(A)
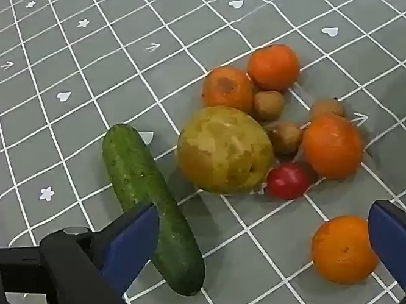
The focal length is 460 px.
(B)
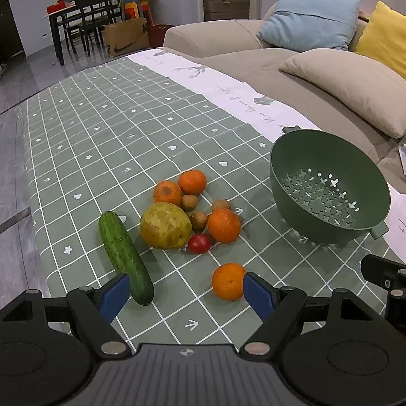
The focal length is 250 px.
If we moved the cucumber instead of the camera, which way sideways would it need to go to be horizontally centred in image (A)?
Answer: right
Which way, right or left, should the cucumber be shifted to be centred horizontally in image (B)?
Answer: right
